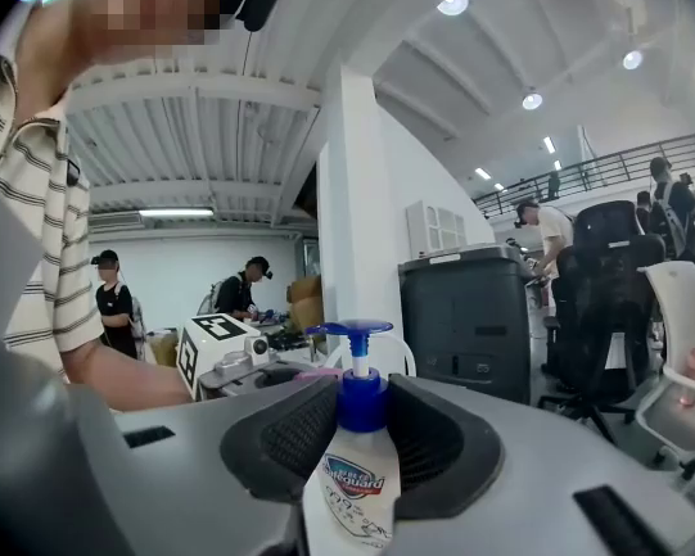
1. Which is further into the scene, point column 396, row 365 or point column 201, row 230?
point column 201, row 230
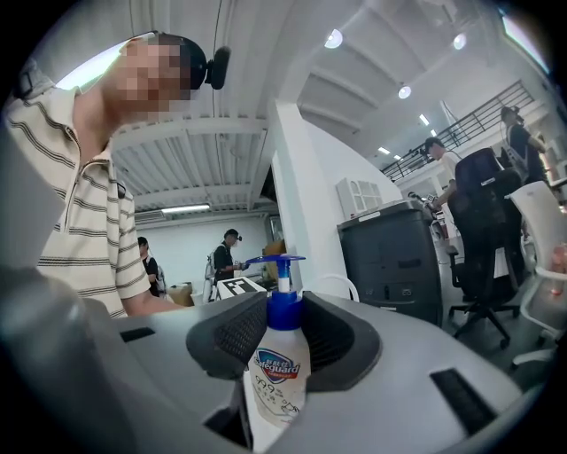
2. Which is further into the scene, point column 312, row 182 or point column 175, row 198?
point column 175, row 198
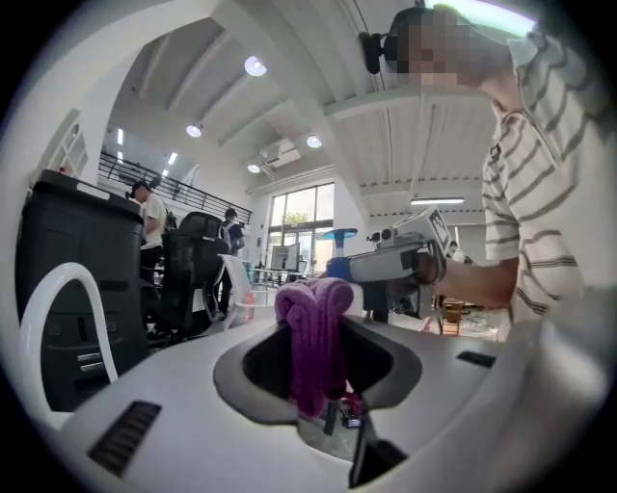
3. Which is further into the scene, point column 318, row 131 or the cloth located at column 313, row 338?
point column 318, row 131
